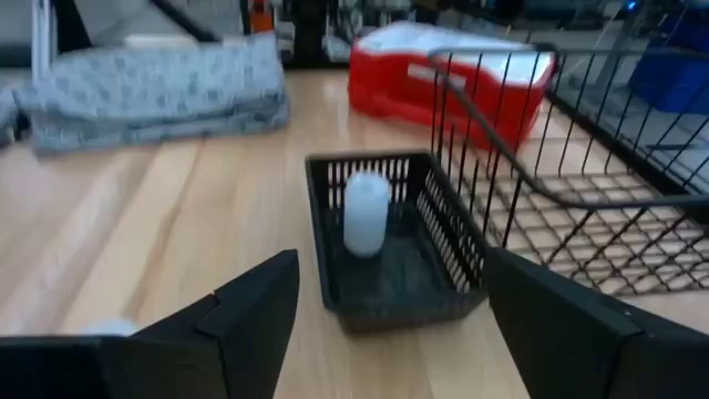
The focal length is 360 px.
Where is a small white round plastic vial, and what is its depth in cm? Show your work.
Pixel: (368, 187)
Endpoints: (343, 213), (387, 215)
Apparent size = √((387 - 343)² + (215 - 213)²) = 44 px
Real size ≈ 3.2 cm
Distance = focal length · real size / apparent size = 360 · 3.2 / 44 = 26.2 cm
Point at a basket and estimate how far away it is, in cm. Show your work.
Pixel: (410, 287)
Endpoints: (316, 246), (475, 227)
Apparent size = √((475 - 316)² + (246 - 227)²) = 160 px
Real size ≈ 11.1 cm
Distance = focal length · real size / apparent size = 360 · 11.1 / 160 = 25.0 cm
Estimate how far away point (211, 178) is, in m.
0.369
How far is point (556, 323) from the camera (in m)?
0.074
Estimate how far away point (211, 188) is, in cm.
35.6
